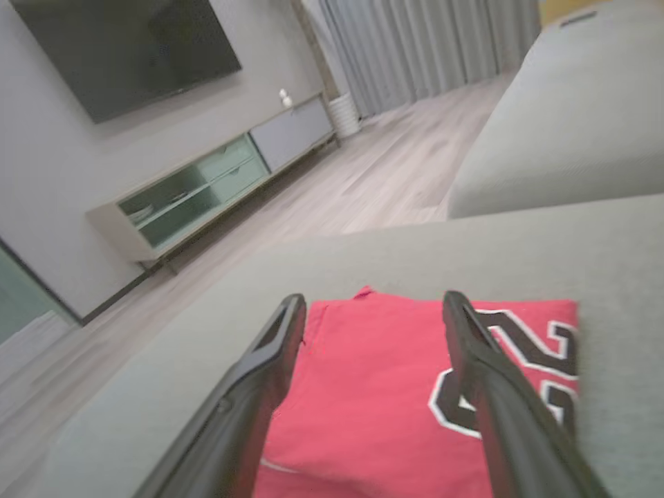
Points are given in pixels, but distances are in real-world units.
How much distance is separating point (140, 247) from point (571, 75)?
2.129 meters

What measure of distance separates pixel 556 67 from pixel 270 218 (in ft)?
5.611

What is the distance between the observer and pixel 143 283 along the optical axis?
2.219 metres

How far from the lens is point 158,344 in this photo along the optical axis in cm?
52.6

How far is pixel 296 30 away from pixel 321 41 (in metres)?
0.289

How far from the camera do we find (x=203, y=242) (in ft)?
8.078

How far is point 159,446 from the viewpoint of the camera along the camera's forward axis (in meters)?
0.332

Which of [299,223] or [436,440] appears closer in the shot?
[436,440]

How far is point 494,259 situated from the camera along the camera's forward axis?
0.319 metres

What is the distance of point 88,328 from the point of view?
6.468 ft

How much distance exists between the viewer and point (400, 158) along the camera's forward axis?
2173mm

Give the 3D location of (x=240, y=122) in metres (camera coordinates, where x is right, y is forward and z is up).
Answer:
(-0.731, 2.930, 1.022)

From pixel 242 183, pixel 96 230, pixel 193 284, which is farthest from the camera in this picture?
pixel 242 183

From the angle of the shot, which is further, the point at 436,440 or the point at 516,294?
the point at 516,294

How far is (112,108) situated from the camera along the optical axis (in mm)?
2170

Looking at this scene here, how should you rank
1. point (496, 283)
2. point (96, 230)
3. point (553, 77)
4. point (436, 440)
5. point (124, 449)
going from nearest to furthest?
point (436, 440), point (496, 283), point (124, 449), point (553, 77), point (96, 230)

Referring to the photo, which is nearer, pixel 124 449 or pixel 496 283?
pixel 496 283

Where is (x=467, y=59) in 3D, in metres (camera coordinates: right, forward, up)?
(1.327, 3.330, 1.858)

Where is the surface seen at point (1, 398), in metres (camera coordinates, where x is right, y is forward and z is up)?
(-1.577, 1.661, -0.713)

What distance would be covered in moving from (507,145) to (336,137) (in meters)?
2.901

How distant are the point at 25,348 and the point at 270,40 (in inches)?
118.02

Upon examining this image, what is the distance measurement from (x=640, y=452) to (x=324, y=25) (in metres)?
4.500

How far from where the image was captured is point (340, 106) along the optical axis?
11.300ft
